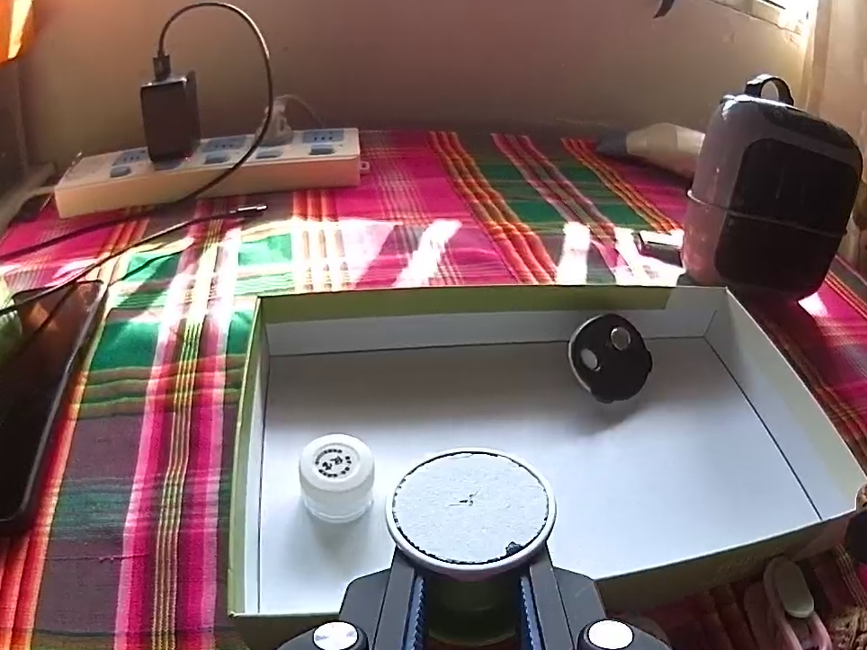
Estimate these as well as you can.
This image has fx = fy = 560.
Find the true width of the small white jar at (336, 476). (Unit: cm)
2.6 cm

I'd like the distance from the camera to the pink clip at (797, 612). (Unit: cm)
15.7 cm

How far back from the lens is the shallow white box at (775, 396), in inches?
9.6 in

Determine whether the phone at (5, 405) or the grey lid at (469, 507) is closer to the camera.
the grey lid

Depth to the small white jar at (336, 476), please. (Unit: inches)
7.2 in

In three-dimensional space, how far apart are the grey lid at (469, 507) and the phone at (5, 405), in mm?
242 mm

